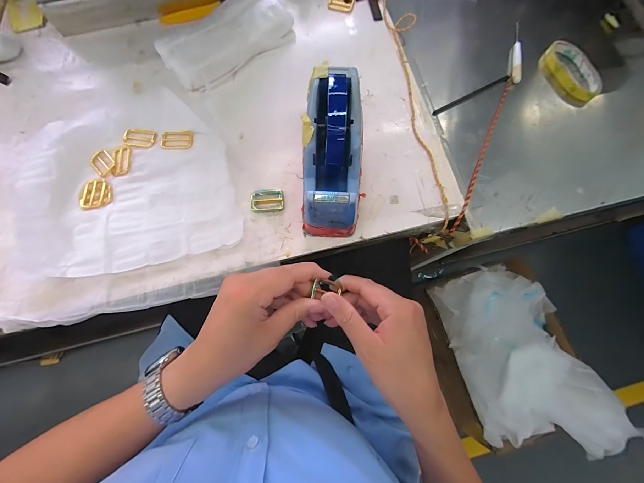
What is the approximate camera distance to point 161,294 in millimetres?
368

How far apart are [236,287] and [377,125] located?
13.10 inches

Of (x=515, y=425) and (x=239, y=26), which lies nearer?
(x=239, y=26)

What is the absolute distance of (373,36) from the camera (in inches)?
18.56

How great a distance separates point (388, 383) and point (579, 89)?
0.535m

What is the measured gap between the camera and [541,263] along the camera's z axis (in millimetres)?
1663

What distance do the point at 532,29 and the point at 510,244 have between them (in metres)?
0.703

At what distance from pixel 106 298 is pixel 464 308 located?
0.775 metres

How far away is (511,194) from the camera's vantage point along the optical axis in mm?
398

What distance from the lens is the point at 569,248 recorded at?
1.506 m

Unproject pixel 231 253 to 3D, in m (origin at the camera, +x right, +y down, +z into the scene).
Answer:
(-0.125, 0.016, 0.381)

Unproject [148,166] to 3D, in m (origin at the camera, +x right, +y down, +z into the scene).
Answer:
(-0.257, -0.111, 0.411)

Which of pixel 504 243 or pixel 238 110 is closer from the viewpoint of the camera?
pixel 238 110

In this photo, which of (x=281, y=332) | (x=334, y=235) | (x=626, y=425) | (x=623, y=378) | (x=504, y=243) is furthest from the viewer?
(x=623, y=378)

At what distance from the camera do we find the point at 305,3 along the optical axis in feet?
1.647

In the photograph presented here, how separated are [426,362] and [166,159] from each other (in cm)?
43.5

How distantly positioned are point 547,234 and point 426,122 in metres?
0.878

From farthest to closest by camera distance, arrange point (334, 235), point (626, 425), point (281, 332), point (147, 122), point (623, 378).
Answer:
point (623, 378) → point (626, 425) → point (147, 122) → point (334, 235) → point (281, 332)

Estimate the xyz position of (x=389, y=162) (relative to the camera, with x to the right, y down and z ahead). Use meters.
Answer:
(0.102, -0.118, 0.418)

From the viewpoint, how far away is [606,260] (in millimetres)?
1347

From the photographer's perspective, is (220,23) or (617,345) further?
(617,345)

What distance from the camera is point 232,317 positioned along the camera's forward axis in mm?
247

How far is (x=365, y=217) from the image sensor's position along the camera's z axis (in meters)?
0.397
